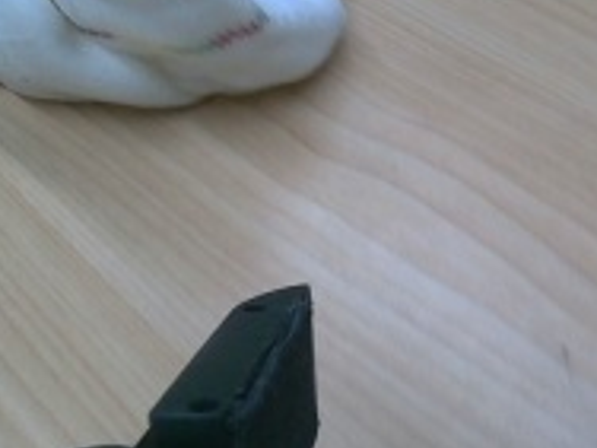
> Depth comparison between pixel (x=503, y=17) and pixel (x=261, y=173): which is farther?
pixel (x=503, y=17)
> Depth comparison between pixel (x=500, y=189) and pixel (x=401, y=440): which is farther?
pixel (x=500, y=189)
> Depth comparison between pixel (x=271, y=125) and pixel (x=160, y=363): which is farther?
pixel (x=271, y=125)
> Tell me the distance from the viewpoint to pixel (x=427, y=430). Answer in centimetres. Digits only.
15.7
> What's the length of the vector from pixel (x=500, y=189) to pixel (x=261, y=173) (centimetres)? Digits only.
7.0
